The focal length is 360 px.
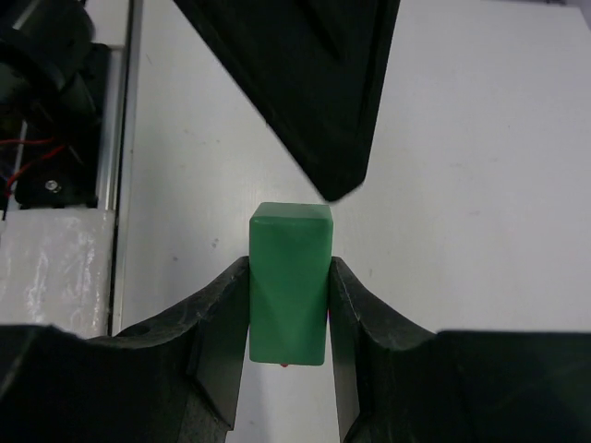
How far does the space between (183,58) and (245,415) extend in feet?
1.29

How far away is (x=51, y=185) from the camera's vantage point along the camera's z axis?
0.34m

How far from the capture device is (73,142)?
1.184 feet

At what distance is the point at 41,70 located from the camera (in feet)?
0.87

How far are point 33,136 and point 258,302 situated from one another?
0.35 metres

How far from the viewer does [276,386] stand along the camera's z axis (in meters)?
0.32

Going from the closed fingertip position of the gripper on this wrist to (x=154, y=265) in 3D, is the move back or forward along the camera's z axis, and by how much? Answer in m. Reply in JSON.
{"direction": "forward", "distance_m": 0.191}

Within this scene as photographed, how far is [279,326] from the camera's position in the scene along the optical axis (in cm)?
13.6

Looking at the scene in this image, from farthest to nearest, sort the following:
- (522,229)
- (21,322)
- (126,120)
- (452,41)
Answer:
1. (452,41)
2. (522,229)
3. (126,120)
4. (21,322)

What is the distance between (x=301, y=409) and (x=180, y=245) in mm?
187

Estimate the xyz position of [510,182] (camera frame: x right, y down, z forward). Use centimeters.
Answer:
(25.7, -4.5, 44.7)

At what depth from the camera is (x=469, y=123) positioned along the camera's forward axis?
0.47m

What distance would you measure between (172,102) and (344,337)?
39.2 centimetres

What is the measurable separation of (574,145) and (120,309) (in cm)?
58.9

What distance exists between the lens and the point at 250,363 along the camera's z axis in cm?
32.4

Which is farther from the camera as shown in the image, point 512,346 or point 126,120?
point 126,120

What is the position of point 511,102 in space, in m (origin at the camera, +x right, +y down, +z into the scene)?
(0.288, -0.161, 0.499)

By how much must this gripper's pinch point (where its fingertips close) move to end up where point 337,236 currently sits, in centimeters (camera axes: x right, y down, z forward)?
(4.1, 0.0, 23.3)

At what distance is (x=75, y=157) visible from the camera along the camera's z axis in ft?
1.18

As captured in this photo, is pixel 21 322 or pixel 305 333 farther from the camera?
pixel 21 322

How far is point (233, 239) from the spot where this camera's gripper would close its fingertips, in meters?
0.22

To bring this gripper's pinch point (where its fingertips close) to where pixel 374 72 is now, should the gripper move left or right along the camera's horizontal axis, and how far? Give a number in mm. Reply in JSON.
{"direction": "right", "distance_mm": 23}

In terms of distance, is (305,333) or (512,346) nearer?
(512,346)

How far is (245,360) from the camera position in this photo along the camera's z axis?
1.062 ft

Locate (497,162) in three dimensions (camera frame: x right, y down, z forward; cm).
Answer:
(24.5, -7.1, 45.5)

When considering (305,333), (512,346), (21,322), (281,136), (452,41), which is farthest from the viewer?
(452,41)

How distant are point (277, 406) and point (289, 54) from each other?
306 mm
